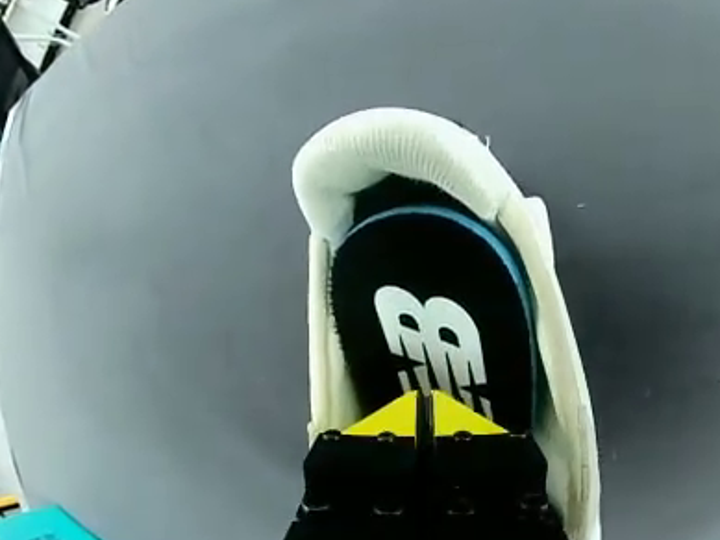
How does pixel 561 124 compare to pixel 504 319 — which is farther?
pixel 561 124

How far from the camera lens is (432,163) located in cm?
8.0

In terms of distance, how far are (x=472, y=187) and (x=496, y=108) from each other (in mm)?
131

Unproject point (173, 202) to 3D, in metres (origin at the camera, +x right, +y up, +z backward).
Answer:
(-0.138, 0.046, -0.260)

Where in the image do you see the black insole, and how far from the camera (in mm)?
[435, 319], 105 mm

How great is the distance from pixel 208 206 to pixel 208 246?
1.07 inches

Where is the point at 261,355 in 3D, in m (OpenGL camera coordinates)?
(-0.058, -0.050, -0.222)

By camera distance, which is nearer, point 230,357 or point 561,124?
point 561,124

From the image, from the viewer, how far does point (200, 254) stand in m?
0.245

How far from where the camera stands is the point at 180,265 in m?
0.252

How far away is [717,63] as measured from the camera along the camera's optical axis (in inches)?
5.28

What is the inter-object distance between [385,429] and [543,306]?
1.95 inches

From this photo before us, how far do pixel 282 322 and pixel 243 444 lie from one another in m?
0.087

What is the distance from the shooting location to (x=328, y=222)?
0.100 metres

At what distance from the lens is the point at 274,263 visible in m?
0.222

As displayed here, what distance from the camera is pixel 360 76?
214 millimetres

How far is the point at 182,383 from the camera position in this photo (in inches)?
9.64

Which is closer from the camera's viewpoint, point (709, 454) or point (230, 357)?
point (709, 454)
